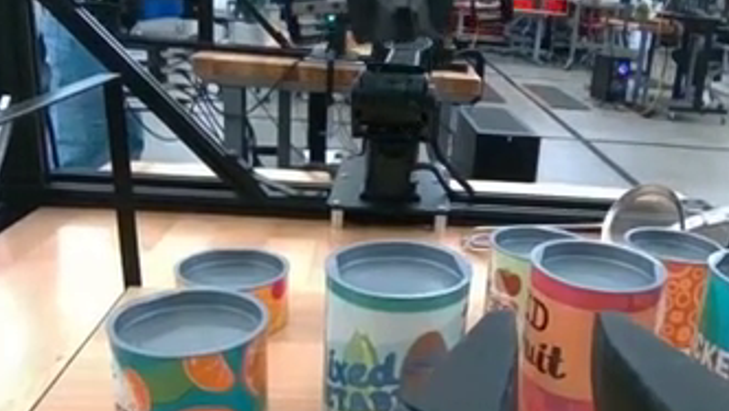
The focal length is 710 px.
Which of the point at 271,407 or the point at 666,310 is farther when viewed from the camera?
the point at 666,310

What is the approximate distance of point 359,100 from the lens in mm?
728

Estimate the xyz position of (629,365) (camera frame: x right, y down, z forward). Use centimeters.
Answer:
(3.2, 1.9, 8.2)

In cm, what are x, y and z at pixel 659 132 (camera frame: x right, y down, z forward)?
(160.8, -40.2, 370.8)

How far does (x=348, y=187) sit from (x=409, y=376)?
496 mm

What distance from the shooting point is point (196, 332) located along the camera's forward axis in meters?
0.321

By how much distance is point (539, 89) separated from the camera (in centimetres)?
425.0

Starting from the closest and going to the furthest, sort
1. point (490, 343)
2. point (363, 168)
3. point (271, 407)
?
point (490, 343) → point (271, 407) → point (363, 168)

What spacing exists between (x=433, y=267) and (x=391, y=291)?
0.107ft

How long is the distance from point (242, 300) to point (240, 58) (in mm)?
1421

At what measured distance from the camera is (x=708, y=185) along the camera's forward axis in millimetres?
2730

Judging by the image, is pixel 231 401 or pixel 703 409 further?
pixel 231 401

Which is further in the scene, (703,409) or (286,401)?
(286,401)

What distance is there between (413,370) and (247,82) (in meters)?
1.441

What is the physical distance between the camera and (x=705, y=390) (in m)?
0.072

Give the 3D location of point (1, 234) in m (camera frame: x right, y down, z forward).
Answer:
(-0.322, 0.027, 0.710)

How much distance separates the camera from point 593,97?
14.293 ft

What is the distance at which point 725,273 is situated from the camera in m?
0.339

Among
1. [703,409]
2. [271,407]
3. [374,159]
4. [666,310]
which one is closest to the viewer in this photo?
[703,409]

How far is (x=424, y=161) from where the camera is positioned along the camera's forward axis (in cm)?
79.3

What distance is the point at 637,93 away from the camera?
14.074 feet

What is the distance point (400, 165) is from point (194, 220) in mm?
214

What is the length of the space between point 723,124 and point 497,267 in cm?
417.5
